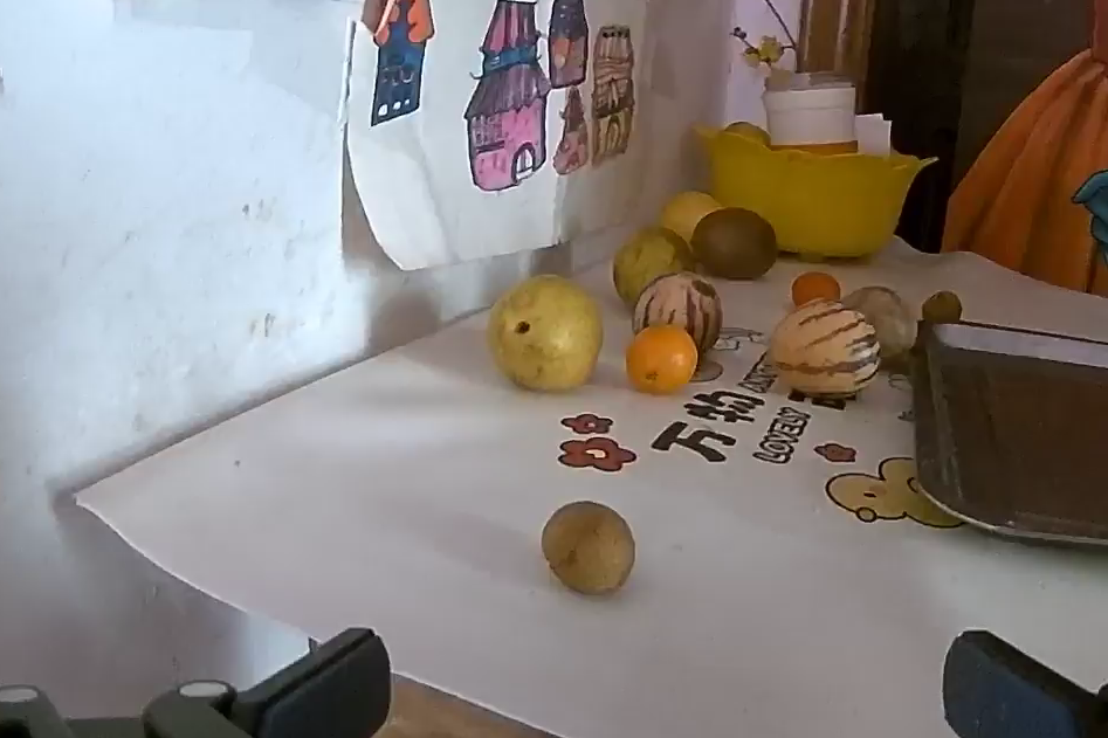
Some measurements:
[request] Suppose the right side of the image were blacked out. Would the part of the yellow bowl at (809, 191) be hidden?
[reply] yes
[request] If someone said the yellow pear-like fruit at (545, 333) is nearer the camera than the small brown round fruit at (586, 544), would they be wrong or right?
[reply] wrong
